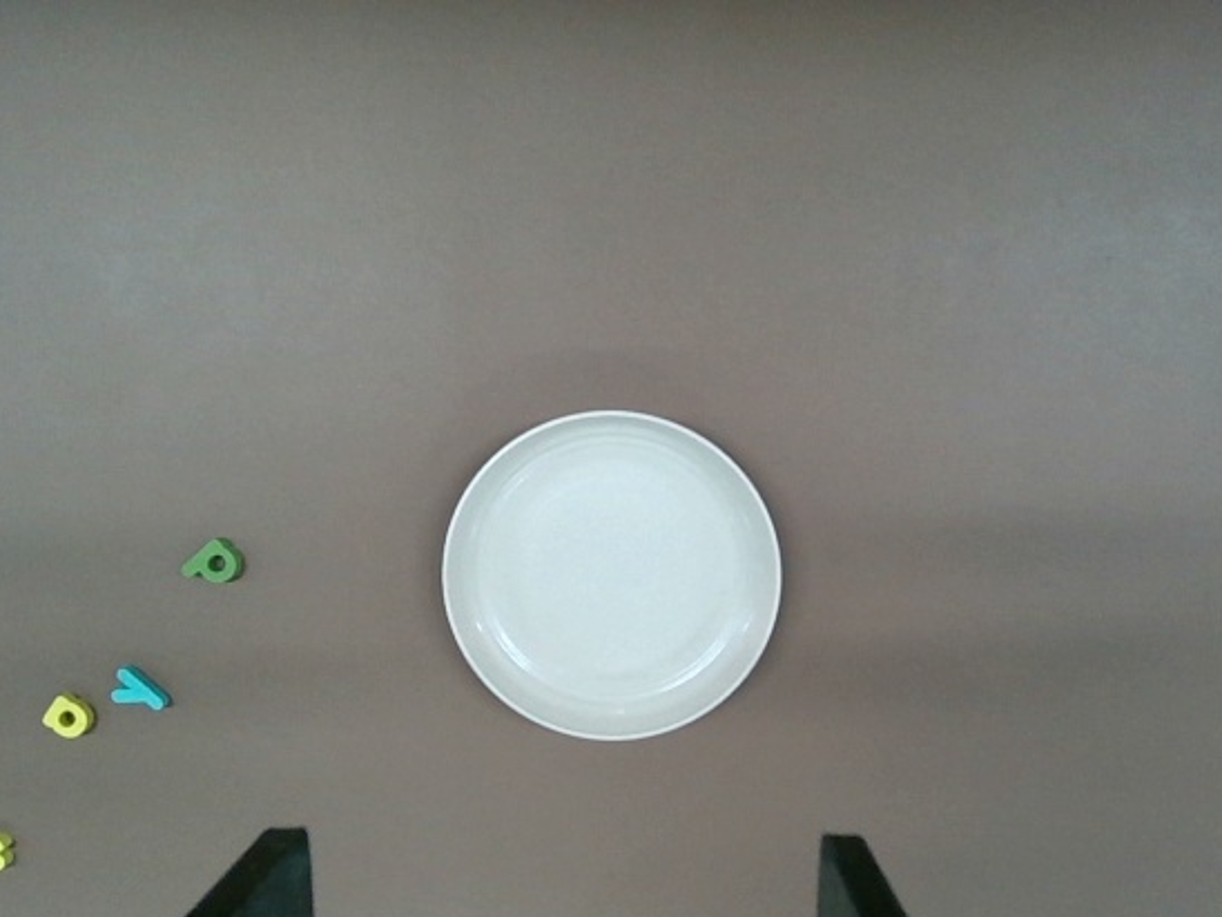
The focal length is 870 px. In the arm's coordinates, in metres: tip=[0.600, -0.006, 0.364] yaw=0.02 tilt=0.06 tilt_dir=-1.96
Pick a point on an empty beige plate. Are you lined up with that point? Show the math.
Empty beige plate: pixel (612, 572)
Going straight down, the gripper lands at: (619, 538)
Offset right in the image ~ -0.004 m
Offset up in the image ~ -0.021 m
Image right, in the arm's axes = (cos(yaw), sin(yaw)) = (cos(0.02), sin(0.02)) = (1.000, 0.020)
Image up, in the arm's axes = (-sin(yaw), cos(yaw)) = (-0.020, 1.000)
Move = offset right * image right + offset up * image up = -0.004 * (1.000, 0.020) + (-0.021) * (-0.020, 1.000) = (-0.004, -0.021) m
New position = tip + move = (0.600, -0.006) + (-0.004, -0.021) = (0.596, -0.027) m
Length of the move = sqrt((-0.004)**2 + (-0.021)**2) = 0.021 m
Lined up (within 0.02 m)? 0.021 >= 0.02, so no
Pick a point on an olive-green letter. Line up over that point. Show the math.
Olive-green letter: pixel (215, 561)
Going straight down, the gripper lands at: (619, 538)
Offset right in the image ~ -0.250 m
Offset up in the image ~ -0.013 m
Image right, in the arm's axes = (cos(yaw), sin(yaw)) = (cos(0.02), sin(0.02)) = (1.000, 0.020)
Image up, in the arm's axes = (-sin(yaw), cos(yaw)) = (-0.020, 1.000)
Move = offset right * image right + offset up * image up = -0.250 * (1.000, 0.020) + (-0.013) * (-0.020, 1.000) = (-0.250, -0.018) m
New position = tip + move = (0.600, -0.006) + (-0.250, -0.018) = (0.350, -0.024) m
Length of the move = sqrt((-0.250)**2 + (-0.018)**2) = 0.251 m
Lined up to begin with (within 0.02 m)? 0.251 >= 0.02, so no
